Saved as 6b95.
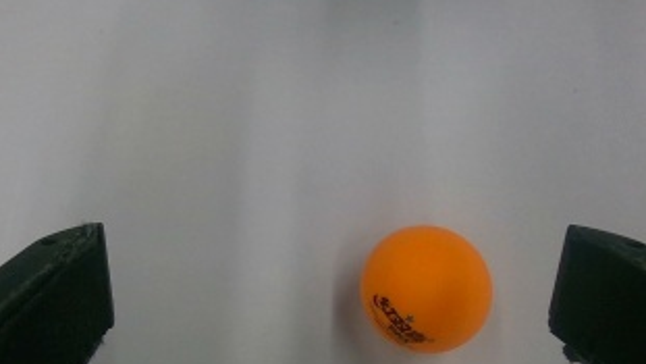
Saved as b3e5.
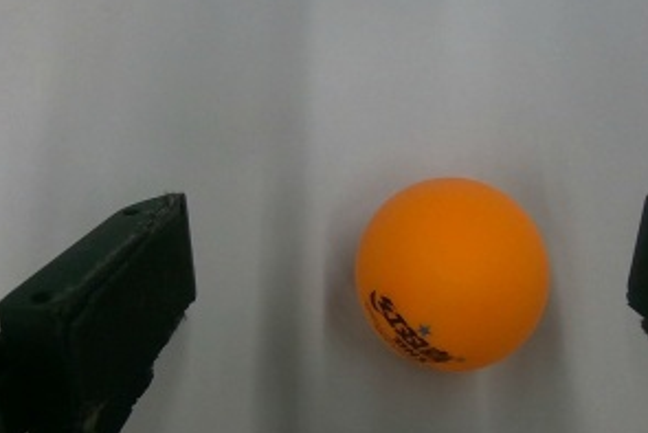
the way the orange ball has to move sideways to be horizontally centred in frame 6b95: left.
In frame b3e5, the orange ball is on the right.
